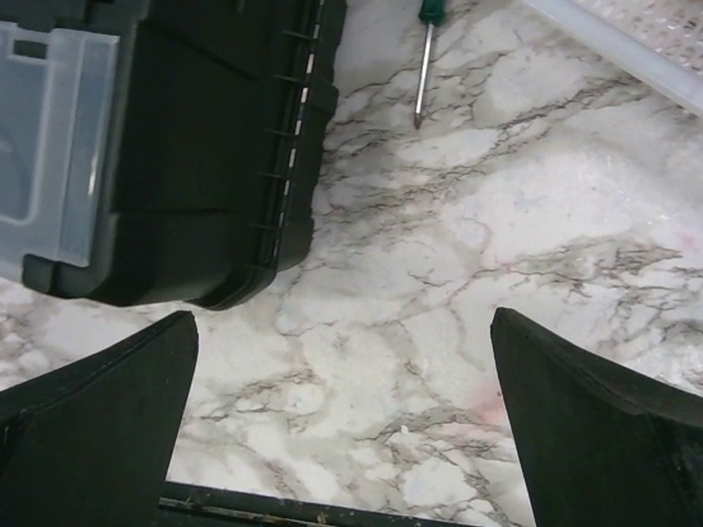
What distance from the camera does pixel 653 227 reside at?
0.328m

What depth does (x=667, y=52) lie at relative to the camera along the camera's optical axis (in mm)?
314

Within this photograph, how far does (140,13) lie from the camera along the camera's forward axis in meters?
0.207

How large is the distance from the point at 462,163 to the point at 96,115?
24.5 cm

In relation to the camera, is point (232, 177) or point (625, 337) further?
point (625, 337)

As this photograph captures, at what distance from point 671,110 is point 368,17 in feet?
0.740

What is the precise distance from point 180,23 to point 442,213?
224 mm

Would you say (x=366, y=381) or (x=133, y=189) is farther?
(x=366, y=381)

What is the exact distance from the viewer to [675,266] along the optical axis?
32.5 cm

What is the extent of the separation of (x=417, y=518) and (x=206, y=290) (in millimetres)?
258

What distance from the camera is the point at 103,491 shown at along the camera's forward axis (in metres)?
0.096

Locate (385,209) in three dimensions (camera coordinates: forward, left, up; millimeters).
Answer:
(390, -26, 42)

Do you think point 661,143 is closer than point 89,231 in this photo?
No

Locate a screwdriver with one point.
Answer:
(428, 24)

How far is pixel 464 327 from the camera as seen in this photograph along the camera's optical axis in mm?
377

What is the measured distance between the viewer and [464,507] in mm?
389

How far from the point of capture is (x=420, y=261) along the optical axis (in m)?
0.384

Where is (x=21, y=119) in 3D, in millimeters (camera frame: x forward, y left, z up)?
(233, 154, 67)
